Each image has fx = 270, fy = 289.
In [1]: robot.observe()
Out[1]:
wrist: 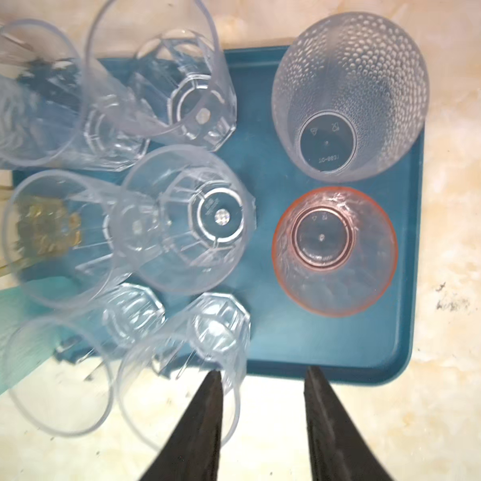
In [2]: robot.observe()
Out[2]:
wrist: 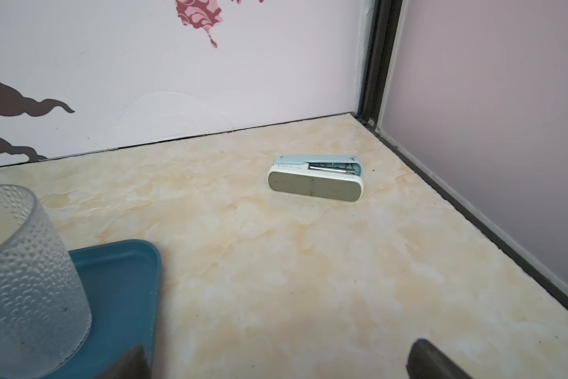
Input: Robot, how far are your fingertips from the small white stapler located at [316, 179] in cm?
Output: 22.1cm.
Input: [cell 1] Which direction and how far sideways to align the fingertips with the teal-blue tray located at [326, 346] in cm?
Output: Right by 5.6cm.
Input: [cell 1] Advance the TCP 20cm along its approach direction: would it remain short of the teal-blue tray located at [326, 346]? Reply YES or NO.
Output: NO.
